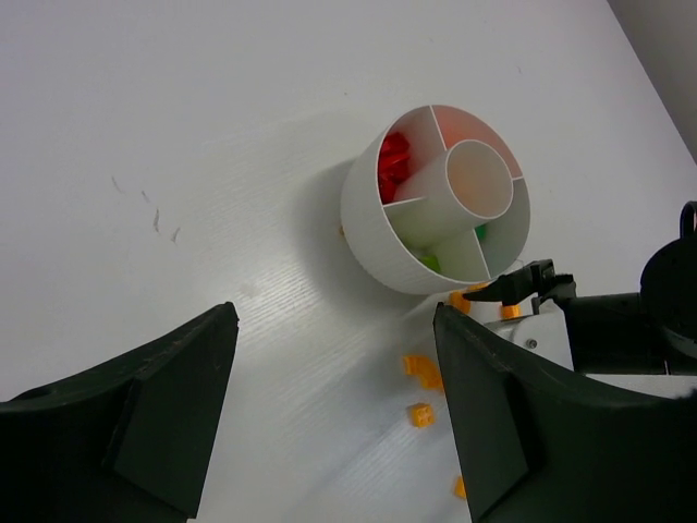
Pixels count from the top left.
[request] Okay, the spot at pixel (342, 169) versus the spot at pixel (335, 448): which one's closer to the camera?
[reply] The spot at pixel (335, 448).
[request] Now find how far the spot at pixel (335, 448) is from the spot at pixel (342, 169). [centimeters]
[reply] About 24.4 centimetres.
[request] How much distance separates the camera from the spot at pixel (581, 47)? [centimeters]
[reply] About 60.6 centimetres.
